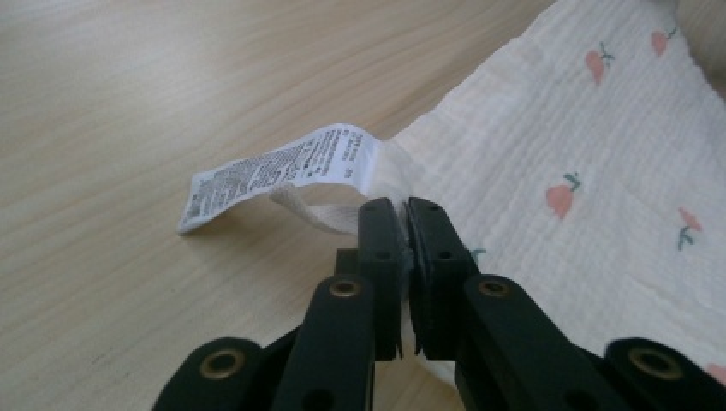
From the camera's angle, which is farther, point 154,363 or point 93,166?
point 93,166

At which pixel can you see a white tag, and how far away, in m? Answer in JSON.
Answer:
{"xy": [283, 172], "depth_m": 0.105}

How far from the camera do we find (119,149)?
0.17m

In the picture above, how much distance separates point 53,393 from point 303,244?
94 mm

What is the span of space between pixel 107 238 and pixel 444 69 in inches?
8.28

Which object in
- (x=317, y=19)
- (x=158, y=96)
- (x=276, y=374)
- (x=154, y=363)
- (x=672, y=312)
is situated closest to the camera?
(x=276, y=374)

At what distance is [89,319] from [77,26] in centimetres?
17.9

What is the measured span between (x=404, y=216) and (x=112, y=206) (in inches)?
4.97

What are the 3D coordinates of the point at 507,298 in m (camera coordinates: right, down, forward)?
(0.026, 0.017, 0.067)

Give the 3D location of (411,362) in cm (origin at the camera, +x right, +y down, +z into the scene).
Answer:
(1.7, 5.6, 13.2)

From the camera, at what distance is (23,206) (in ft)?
0.49

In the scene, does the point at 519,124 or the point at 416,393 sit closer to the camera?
the point at 416,393

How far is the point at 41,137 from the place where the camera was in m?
0.17

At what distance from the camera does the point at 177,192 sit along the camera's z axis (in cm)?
16.3

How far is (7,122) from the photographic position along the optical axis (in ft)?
0.56

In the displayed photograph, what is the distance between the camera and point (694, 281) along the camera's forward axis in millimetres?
173

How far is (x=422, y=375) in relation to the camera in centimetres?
13.1

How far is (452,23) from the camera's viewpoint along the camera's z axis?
10.96 inches
